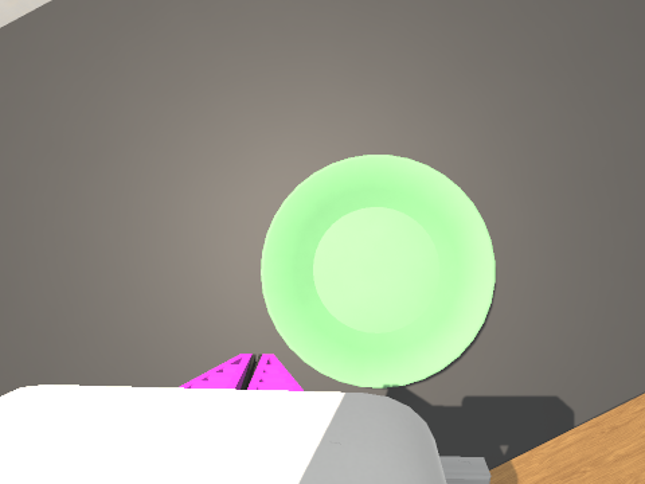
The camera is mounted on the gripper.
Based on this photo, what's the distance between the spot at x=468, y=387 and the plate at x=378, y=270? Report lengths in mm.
123 mm.
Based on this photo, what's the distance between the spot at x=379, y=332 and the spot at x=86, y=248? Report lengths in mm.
286 mm.
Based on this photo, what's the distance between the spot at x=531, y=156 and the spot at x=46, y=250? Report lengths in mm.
459 mm.
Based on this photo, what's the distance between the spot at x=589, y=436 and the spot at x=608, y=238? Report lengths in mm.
1070 mm.
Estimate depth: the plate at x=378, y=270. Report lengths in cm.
38.8 cm.
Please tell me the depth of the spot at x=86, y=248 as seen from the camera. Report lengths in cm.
43.3 cm.
